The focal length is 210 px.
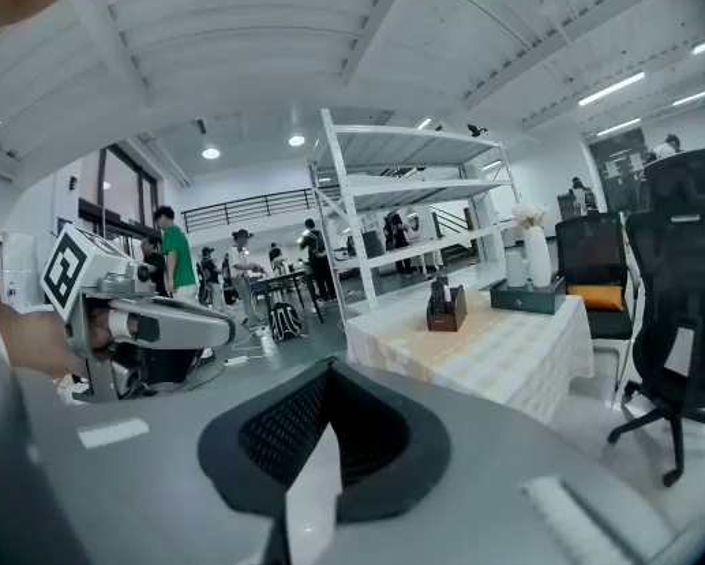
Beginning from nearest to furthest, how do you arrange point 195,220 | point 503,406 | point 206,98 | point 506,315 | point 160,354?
point 160,354
point 503,406
point 506,315
point 206,98
point 195,220

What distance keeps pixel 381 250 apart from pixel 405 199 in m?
0.81

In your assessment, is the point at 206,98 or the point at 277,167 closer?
the point at 206,98

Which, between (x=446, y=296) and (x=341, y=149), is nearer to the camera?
(x=446, y=296)

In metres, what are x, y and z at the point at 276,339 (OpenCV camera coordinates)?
(-0.870, 0.668, 2.266)

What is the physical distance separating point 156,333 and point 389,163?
2136mm

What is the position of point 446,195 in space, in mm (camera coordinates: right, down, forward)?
(952, -841, 1870)

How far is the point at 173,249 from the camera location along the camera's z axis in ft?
5.44

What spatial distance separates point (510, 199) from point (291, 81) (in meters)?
5.23

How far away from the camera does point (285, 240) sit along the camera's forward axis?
240.61 inches

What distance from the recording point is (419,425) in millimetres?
60

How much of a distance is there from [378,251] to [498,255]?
192.3 cm

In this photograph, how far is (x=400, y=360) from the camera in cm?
63.5

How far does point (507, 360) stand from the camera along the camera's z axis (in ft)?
1.42

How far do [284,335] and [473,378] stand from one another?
2.17 m

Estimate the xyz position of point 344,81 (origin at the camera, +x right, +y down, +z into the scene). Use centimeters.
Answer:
(-3.7, -201.4, 152.5)

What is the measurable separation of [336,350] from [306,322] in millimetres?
1104

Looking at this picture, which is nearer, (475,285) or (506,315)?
(506,315)

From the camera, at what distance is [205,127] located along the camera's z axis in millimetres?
3356

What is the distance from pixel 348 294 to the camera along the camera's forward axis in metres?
4.08

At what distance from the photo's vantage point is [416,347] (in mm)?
637

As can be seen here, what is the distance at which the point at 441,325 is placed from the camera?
2.252 ft

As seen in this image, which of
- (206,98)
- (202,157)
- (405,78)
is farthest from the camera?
(202,157)
